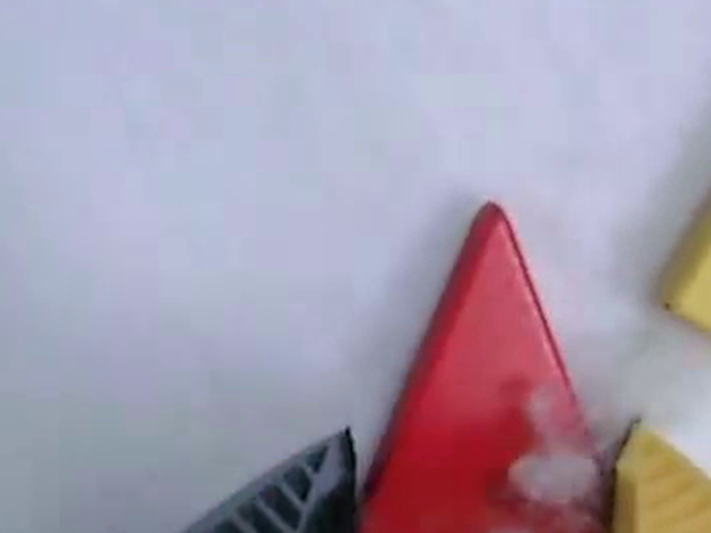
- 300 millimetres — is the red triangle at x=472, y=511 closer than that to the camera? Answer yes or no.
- Yes
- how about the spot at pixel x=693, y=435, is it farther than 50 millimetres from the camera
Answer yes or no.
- Yes
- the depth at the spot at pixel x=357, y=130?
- Approx. 112 millimetres
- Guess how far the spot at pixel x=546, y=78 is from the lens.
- Approx. 107 millimetres
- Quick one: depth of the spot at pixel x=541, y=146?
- Approx. 109 millimetres
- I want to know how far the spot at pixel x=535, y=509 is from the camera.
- Approx. 115 millimetres
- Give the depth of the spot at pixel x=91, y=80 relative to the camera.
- Approx. 115 millimetres
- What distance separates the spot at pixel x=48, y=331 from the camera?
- Approx. 125 millimetres
